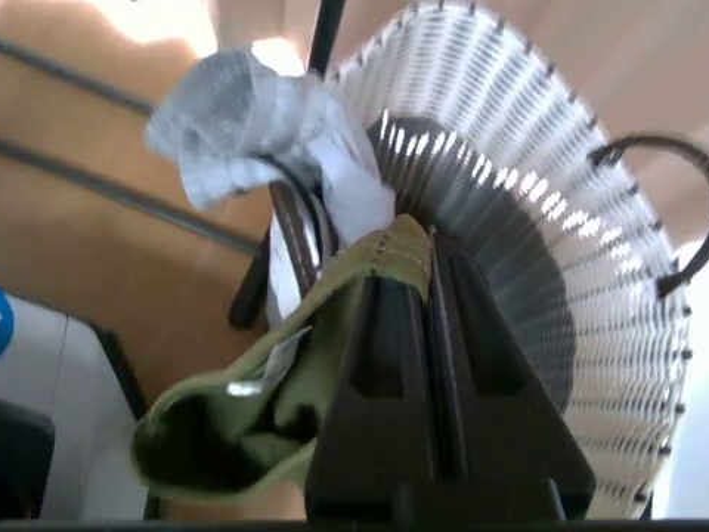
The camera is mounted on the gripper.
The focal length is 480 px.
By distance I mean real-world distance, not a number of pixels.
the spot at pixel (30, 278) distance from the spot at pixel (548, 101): 691 mm.
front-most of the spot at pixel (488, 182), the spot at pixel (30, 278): The spot at pixel (488, 182).
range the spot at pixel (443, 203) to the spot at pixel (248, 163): 413 mm.
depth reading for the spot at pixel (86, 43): 775 mm.
